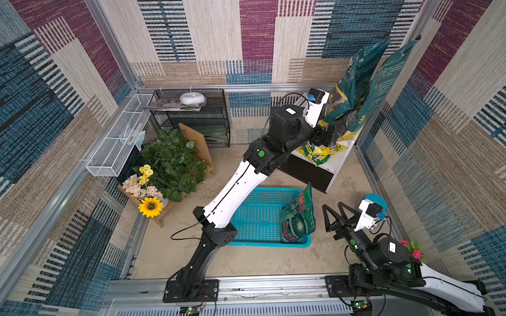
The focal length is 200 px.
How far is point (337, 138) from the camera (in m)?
0.70
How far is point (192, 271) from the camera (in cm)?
61.6
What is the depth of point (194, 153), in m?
0.90
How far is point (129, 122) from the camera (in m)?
0.83
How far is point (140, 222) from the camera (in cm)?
97.5
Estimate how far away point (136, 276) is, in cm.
79.0
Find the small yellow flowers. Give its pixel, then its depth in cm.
(146, 170), 71.2 cm
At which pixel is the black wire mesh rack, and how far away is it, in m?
(211, 121), 1.128 m
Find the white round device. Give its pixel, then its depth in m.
(191, 98), 0.882 m
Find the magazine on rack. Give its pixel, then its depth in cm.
(173, 104), 91.2 cm
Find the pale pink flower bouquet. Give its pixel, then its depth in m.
(132, 185), 0.760 m
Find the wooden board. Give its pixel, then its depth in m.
(198, 139), 0.876 m
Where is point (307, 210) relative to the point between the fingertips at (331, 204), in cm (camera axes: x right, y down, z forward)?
-5.9, 3.8, 7.7
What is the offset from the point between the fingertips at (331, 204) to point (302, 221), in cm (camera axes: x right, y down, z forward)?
-7.2, 8.3, 10.1
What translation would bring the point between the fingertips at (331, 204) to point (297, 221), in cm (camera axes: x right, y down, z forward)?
-8.4, 9.1, 11.7
